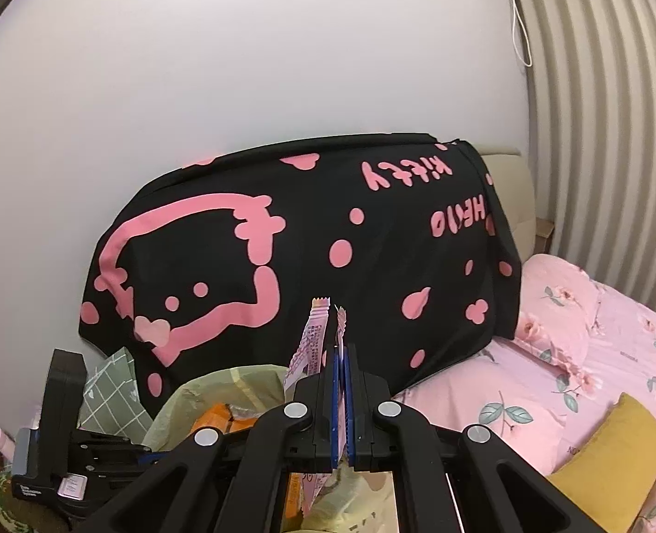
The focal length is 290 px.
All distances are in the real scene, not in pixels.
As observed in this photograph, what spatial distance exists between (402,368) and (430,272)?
0.712 feet

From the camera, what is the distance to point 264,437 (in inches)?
2.51

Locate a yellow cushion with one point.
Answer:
[615, 461]

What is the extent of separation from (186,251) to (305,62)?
0.410 meters

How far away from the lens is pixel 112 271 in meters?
0.329

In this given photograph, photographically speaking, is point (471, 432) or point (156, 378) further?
point (156, 378)

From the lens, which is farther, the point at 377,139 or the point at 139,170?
the point at 377,139

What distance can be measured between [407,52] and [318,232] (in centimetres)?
57.9

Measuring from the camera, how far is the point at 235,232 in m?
0.365

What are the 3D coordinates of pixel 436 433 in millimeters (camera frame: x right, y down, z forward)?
(29, 45, 64)

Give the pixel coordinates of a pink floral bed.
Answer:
[591, 365]

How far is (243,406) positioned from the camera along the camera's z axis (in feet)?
0.905

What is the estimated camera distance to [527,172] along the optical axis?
0.997 m

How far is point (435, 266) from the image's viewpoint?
1.922ft

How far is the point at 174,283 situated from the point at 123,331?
6.26 inches

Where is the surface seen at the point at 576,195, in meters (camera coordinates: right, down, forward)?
(1.373, -0.424, 1.108)

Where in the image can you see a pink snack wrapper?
(312, 341)

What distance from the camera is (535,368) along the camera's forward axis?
0.611 meters

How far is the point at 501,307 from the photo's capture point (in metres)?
0.716

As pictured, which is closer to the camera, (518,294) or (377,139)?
(377,139)
